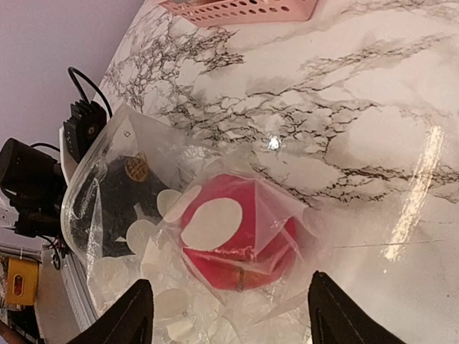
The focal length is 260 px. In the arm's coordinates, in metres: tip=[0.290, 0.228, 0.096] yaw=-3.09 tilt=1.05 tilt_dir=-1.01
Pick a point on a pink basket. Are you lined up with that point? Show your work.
Pink basket: at (207, 3)
Going straight down, the gripper lands at: (315, 277)
Error right in the picture: about -0.054 m
Error up in the picture: about 0.276 m
Picture right, in the arm's axes = (cos(yaw), sin(yaw)) = (cos(-3.09), sin(-3.09)) = (-0.999, -0.052)
Picture up, in the arm's axes = (-sin(yaw), cos(yaw)) = (0.052, -0.999)
Move = error right * picture right + error up * picture up = -0.054 * (-0.999, -0.052) + 0.276 * (0.052, -0.999) = (0.068, -0.273) m
New position = tip + move = (0.290, 0.228) + (0.068, -0.273) = (0.358, -0.045) m
Length of the move = sqrt(0.068^2 + (-0.273)^2) = 0.281 m
Lined up (within 0.02 m)? 0.281 >= 0.02, so no
